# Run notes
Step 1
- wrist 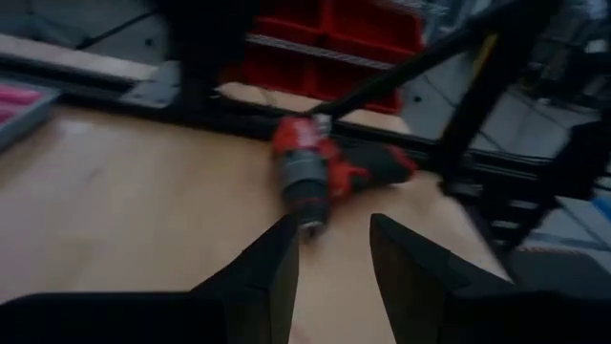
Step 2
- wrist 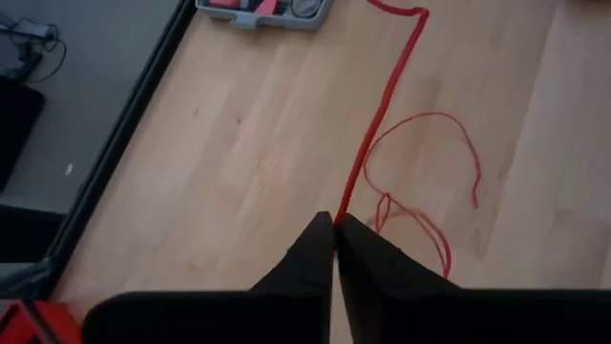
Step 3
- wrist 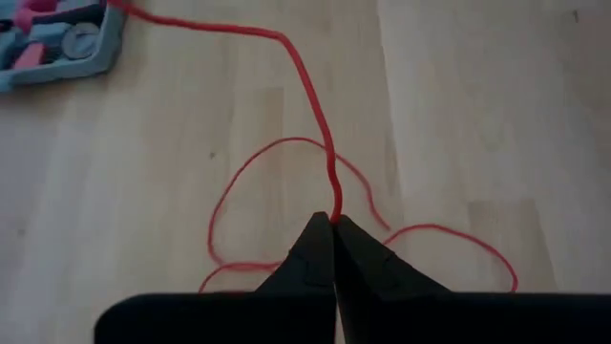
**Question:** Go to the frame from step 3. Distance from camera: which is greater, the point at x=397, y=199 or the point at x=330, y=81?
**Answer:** The point at x=330, y=81.

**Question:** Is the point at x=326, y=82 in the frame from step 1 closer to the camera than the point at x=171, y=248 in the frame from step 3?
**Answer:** No.

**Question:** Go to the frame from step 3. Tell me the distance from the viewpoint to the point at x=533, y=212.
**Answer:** 0.7ft.

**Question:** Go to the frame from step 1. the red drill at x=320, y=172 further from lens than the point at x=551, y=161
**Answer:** No.

